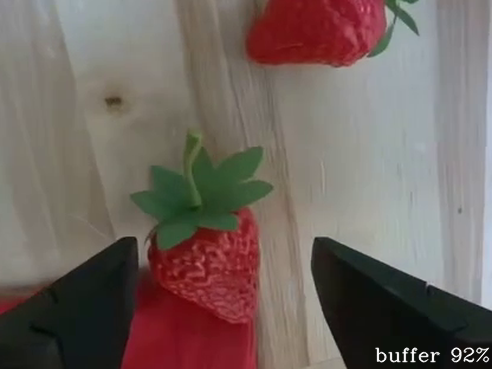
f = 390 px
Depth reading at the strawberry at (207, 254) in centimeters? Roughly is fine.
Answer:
Its depth is about 11 centimeters.
